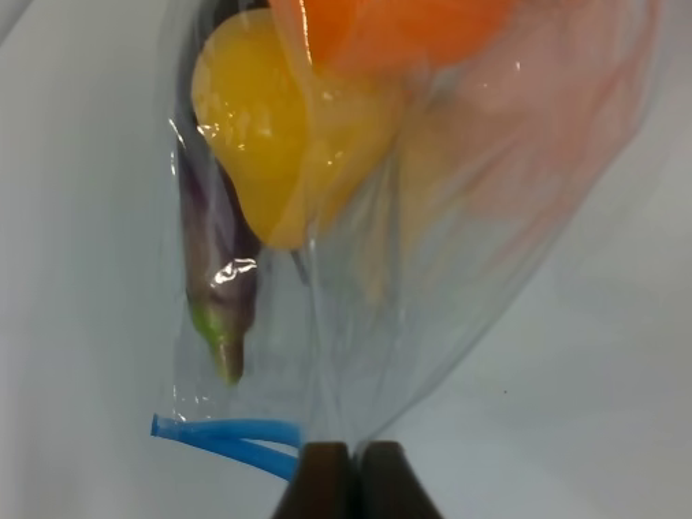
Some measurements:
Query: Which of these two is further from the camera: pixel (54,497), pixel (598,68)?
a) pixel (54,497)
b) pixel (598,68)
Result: a) pixel (54,497)
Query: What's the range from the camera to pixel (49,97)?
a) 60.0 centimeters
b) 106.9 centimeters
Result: a) 60.0 centimeters
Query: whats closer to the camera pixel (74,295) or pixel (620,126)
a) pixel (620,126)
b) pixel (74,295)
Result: a) pixel (620,126)
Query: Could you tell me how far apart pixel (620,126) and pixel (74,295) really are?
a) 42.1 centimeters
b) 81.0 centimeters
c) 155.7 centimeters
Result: a) 42.1 centimeters
